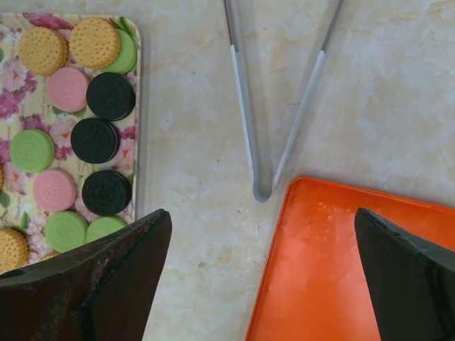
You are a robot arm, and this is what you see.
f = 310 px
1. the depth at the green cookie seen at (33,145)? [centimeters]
That's 31.1 centimeters.
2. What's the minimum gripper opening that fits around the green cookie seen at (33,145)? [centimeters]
Best guess: 4.8 centimeters.
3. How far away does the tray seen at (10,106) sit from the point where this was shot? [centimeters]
32.0 centimeters from the camera.
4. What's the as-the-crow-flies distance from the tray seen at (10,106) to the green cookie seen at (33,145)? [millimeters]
Roughly 53 millimeters in a straight line.
